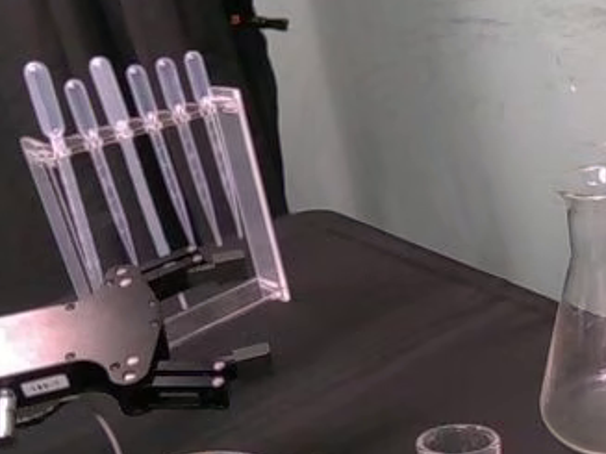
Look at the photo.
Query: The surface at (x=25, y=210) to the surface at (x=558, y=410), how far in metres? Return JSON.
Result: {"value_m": 1.013}
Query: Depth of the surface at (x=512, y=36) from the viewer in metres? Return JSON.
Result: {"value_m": 0.884}
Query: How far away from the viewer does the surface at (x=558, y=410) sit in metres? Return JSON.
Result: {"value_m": 0.394}
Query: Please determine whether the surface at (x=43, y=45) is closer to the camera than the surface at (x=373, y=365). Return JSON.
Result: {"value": false}
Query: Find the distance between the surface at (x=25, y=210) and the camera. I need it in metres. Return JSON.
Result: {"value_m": 1.221}
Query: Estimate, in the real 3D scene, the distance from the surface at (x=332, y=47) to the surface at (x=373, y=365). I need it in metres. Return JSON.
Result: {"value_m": 0.879}
